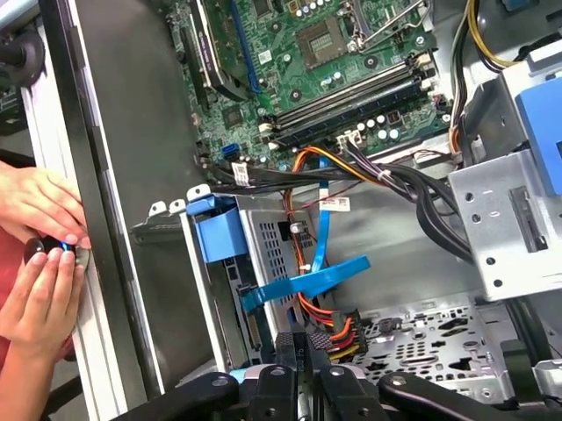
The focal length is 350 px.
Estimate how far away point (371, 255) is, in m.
0.34
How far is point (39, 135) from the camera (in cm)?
51.7
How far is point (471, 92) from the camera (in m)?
0.29
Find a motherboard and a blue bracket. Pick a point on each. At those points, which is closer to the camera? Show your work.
Motherboard: pixel (287, 74), depth ~ 34.6 cm
Blue bracket: pixel (313, 284), depth ~ 17.2 cm
Compare the depths: 17.2 < 34.6
Answer: blue bracket
